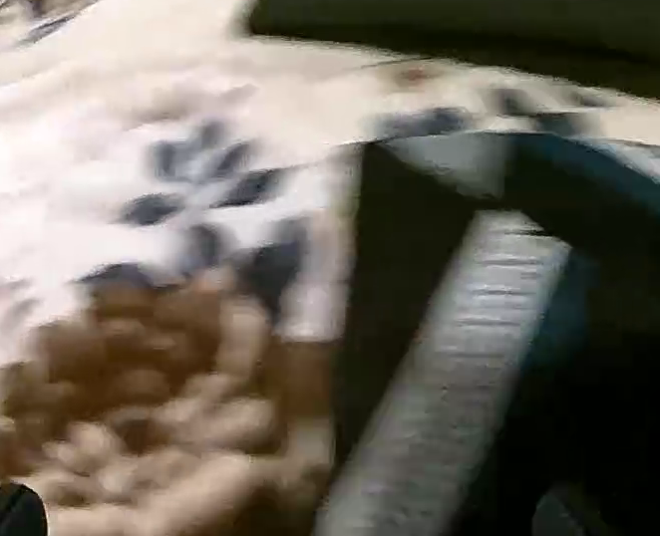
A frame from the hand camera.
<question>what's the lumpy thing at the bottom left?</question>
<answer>something brown and chunky-textured, too blurry to identify</answer>
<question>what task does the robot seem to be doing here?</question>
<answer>unclear, maybe handling items on a patterned surface</answer>
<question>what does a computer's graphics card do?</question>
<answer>It renders images and video for the display, and can also speed up parallel computations.</answer>
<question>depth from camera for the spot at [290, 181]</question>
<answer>240 millimetres from the camera.</answer>
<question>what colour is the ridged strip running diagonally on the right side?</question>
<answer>It's grey.</answer>
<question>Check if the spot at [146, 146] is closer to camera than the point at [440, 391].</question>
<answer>nope</answer>
